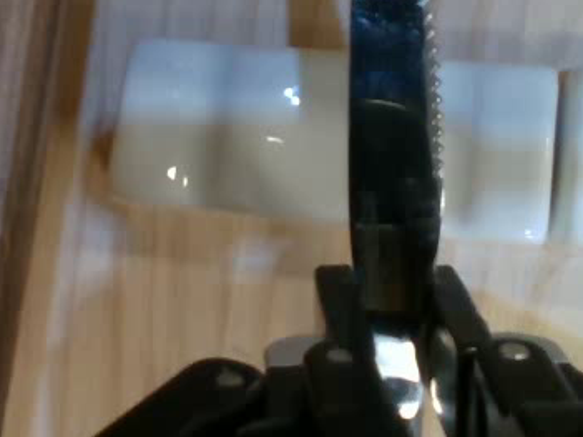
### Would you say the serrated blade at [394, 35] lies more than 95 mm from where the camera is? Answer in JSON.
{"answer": true}

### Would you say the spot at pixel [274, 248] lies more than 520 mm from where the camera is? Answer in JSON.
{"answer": false}

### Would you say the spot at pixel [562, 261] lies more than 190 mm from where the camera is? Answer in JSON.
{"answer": true}

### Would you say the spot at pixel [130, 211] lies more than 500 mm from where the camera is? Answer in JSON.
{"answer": false}

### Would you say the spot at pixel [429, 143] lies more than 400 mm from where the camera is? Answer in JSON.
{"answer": false}

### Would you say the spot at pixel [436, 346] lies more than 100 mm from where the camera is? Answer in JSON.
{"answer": true}

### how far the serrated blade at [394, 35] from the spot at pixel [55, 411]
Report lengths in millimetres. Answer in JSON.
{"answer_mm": 152}

